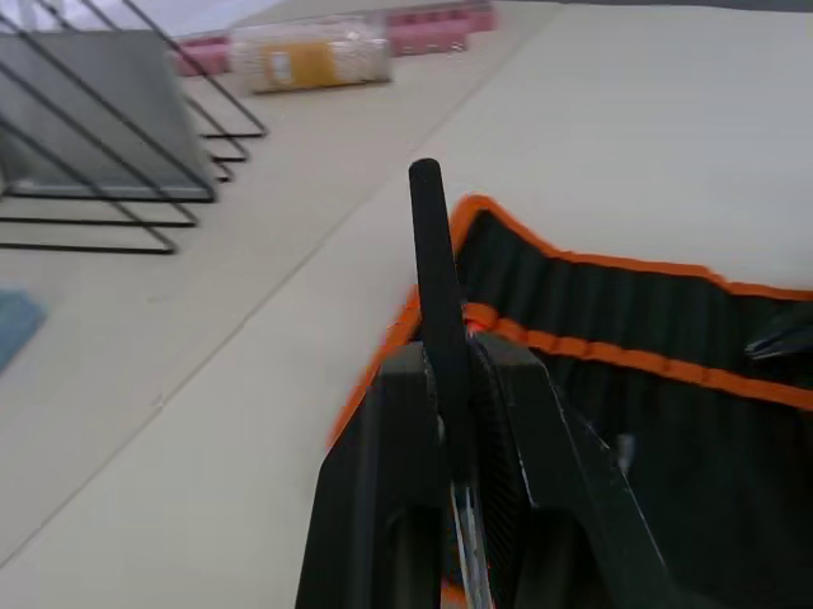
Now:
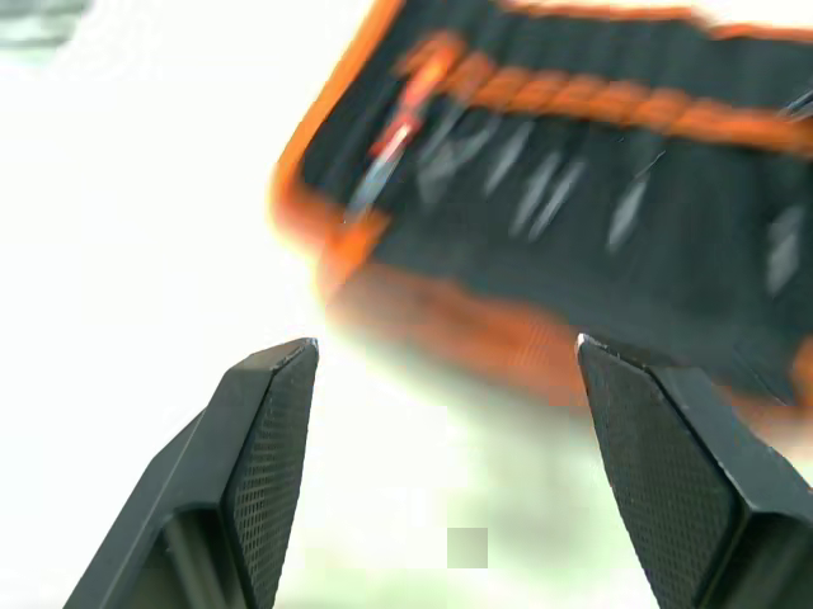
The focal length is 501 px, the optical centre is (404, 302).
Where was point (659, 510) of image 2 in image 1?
on the gripper
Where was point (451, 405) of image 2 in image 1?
out of view
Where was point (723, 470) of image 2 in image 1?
on the gripper
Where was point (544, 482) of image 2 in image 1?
out of view
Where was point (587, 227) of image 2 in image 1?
hidden
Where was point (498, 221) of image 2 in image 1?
hidden
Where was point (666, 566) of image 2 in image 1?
on the gripper
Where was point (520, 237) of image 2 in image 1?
hidden
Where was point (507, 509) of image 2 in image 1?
out of view
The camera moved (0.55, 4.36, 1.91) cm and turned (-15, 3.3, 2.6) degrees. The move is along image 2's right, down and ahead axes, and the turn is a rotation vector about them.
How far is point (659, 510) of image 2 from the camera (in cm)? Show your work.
In image 1: it moves with the camera, so can't triangulate
Depth by eye ≈ 7.0 cm
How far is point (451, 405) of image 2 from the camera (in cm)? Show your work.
In image 1: out of view, so can't triangulate
Depth by eye ≈ 14.1 cm
